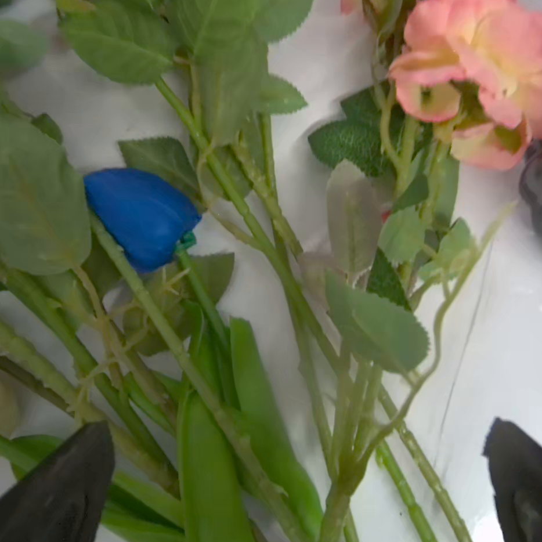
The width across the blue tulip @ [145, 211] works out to 1.1 in.
